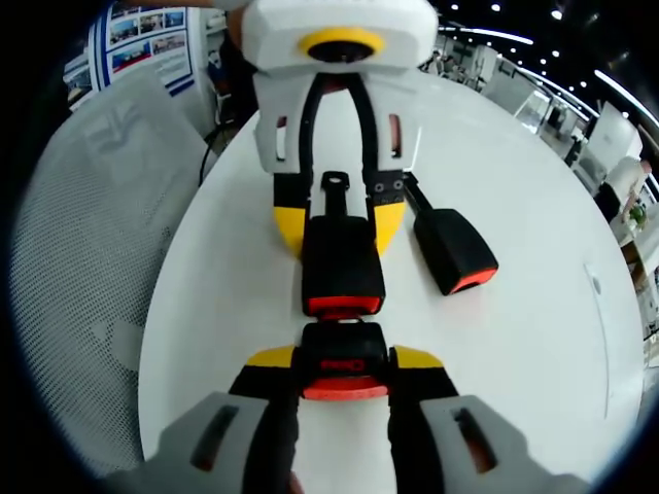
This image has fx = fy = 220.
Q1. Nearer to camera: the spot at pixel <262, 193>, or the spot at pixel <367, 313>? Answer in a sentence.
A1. When the spot at pixel <262, 193> and the spot at pixel <367, 313> are compared by distance to the camera, the closer is the spot at pixel <367, 313>.

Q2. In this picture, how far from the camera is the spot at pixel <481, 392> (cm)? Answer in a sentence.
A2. The z-distance from the camera to the spot at pixel <481, 392> is 11 centimeters.

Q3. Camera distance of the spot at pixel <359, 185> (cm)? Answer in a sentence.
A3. The camera sees the spot at pixel <359, 185> at a depth of 22 centimeters.

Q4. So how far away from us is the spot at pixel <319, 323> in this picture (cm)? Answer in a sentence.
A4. Measured from the camera, the spot at pixel <319, 323> is 12 centimeters away.

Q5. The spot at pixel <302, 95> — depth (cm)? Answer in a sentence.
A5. The distance from the camera to the spot at pixel <302, 95> is 9 centimeters.

